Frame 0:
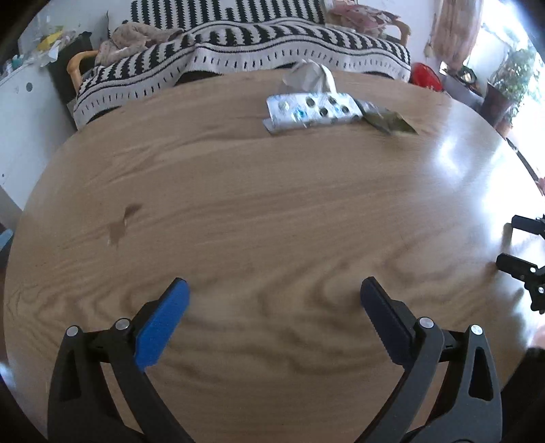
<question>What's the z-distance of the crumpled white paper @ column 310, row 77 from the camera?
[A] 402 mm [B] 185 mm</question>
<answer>B</answer>
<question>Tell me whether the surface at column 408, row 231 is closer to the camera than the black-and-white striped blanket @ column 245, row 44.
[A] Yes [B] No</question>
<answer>A</answer>
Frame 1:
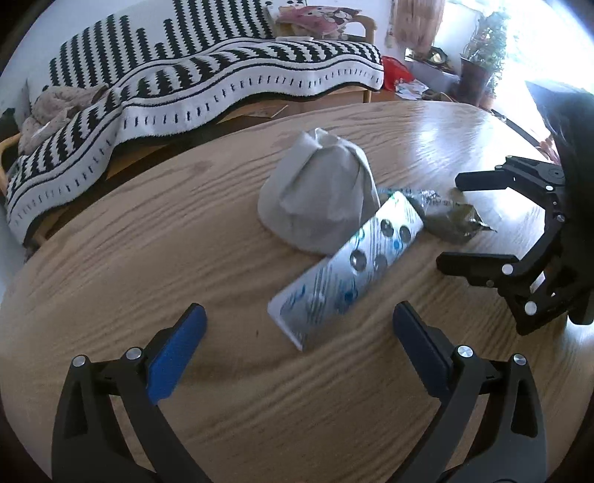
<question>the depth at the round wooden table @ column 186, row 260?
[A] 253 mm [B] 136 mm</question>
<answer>B</answer>
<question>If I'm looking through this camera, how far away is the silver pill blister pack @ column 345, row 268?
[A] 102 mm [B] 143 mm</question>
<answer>A</answer>
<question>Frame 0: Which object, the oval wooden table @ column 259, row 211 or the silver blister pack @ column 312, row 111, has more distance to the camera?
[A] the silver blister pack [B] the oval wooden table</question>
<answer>A</answer>
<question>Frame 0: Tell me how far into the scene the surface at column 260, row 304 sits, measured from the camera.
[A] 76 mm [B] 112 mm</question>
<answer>B</answer>
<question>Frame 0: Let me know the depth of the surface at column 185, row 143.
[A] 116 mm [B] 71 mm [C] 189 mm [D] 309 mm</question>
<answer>C</answer>
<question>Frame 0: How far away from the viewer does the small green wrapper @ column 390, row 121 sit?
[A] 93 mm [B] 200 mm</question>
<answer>B</answer>
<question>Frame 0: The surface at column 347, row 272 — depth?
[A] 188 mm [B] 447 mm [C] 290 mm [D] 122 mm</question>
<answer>D</answer>
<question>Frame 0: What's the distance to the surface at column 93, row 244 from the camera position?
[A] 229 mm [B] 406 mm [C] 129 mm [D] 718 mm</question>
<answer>C</answer>
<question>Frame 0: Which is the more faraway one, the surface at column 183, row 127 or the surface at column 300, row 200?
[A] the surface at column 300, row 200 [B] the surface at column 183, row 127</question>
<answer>B</answer>
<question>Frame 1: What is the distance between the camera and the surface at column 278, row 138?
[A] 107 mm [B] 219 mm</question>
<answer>B</answer>
